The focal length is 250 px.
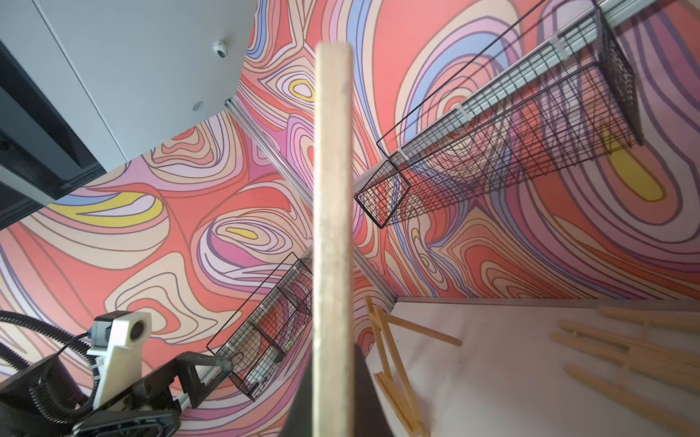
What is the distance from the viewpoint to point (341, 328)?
61mm

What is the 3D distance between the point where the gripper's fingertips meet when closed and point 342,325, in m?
0.043

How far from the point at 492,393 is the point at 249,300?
25.88 inches

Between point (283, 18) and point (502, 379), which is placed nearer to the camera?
point (502, 379)

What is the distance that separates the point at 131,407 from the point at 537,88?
26.77 inches

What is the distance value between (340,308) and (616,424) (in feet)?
1.862

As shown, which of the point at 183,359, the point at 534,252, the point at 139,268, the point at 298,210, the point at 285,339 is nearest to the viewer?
the point at 183,359

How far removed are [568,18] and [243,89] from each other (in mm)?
840

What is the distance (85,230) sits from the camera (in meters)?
0.620

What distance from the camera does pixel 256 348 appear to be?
2.391 feet

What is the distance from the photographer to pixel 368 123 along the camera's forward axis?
625 mm

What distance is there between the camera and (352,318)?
0.203 feet

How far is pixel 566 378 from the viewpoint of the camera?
436mm

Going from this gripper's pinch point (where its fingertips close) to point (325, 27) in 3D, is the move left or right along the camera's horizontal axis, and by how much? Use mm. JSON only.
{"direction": "left", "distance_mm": 30}

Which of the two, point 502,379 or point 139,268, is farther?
point 139,268

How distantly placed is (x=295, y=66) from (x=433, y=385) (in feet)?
2.769

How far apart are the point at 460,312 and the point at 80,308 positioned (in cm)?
98.3

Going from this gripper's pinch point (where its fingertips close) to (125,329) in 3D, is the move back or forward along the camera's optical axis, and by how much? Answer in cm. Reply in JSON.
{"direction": "forward", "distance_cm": 17.9}

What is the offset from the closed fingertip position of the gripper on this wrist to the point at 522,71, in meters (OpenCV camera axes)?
(0.264, -0.248, 0.256)

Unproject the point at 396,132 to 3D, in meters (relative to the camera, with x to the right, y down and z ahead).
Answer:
(0.141, -0.194, 0.594)

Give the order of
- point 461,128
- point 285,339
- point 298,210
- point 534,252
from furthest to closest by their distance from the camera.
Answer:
point 298,210 → point 285,339 → point 534,252 → point 461,128

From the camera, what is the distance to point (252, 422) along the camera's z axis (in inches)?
27.72

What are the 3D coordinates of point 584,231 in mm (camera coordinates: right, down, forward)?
(472, 24, 466)

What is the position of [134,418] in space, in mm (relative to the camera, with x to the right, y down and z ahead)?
(-190, 175, 228)

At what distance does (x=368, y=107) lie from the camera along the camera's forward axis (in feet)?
1.974

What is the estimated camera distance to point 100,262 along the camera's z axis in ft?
2.037

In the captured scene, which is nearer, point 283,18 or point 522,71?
point 522,71
